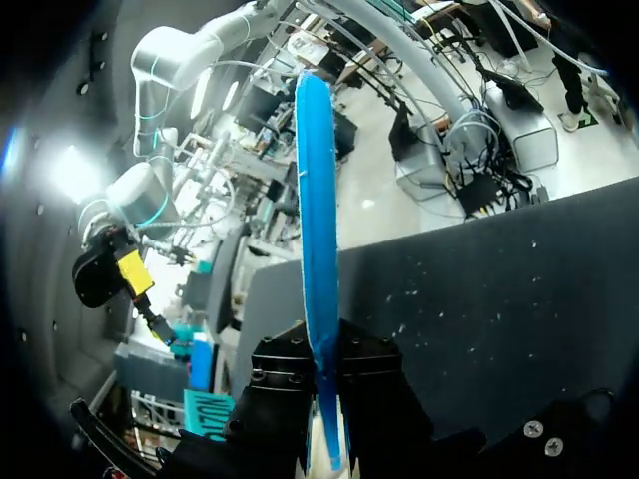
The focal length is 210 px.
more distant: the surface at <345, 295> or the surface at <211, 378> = The surface at <211, 378>
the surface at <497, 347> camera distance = 0.107 m
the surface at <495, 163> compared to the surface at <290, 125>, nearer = The surface at <495, 163>
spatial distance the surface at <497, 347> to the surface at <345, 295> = 0.194 m
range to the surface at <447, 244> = 0.178 m
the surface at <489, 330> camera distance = 0.119 m
